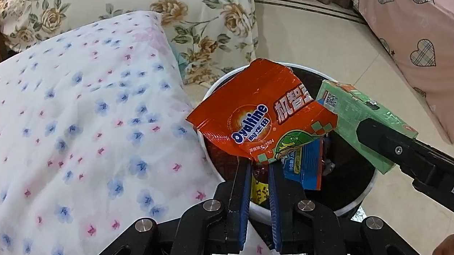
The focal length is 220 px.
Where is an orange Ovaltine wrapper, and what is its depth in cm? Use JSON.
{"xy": [262, 114], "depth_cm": 10.4}
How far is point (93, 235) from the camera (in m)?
0.103
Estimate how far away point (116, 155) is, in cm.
14.5
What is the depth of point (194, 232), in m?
0.061
